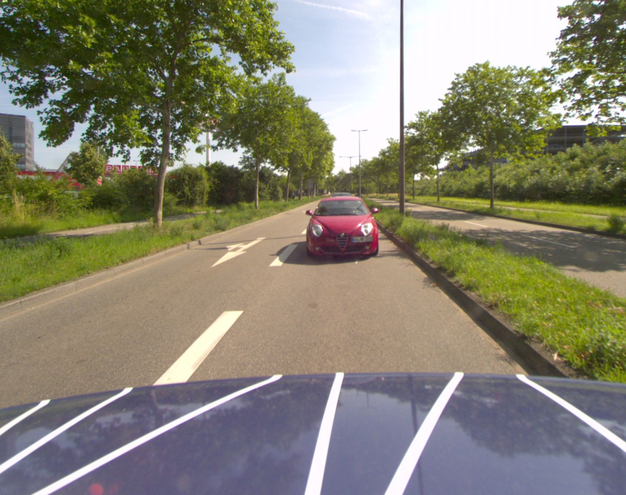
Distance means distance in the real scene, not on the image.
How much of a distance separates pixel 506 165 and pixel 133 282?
63.1 metres

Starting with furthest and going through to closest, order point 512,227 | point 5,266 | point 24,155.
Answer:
point 24,155 → point 512,227 → point 5,266

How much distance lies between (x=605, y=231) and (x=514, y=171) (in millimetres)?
39048

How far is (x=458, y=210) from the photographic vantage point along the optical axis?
28200 mm

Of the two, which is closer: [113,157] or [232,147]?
[113,157]

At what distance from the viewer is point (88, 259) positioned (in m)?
8.54

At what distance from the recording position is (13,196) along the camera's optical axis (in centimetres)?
1637

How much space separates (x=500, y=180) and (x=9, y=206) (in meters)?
53.1

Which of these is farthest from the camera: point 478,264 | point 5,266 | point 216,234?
point 216,234

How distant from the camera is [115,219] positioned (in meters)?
20.3

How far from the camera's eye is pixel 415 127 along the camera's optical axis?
40.2m

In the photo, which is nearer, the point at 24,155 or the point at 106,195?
the point at 106,195

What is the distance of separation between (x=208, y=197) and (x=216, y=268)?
83.0ft

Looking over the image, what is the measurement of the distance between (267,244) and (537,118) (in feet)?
74.9

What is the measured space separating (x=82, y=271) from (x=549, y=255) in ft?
35.7

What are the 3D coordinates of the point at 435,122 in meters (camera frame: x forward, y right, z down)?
(25.16, 9.37, -9.49)

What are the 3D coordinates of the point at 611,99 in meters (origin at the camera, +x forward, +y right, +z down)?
(13.33, 12.76, -6.23)

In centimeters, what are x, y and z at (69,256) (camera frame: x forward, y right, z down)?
(802, -512, 13)

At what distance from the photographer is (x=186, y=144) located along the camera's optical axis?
1514cm

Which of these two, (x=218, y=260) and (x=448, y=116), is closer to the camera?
(x=218, y=260)

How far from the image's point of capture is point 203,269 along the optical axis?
8314 mm

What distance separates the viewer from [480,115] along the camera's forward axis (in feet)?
82.5

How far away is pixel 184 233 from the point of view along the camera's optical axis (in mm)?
13697
